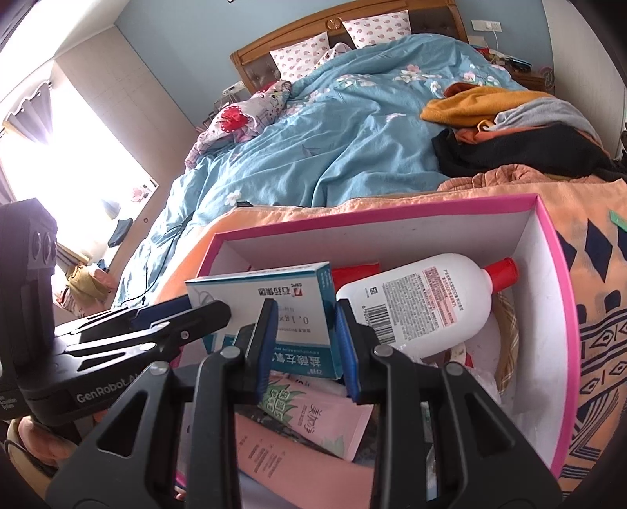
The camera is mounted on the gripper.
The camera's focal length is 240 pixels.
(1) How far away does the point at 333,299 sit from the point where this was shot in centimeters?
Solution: 12
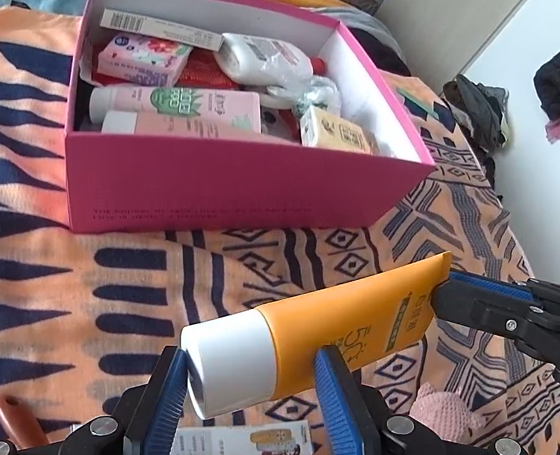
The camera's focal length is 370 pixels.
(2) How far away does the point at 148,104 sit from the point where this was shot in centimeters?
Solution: 28
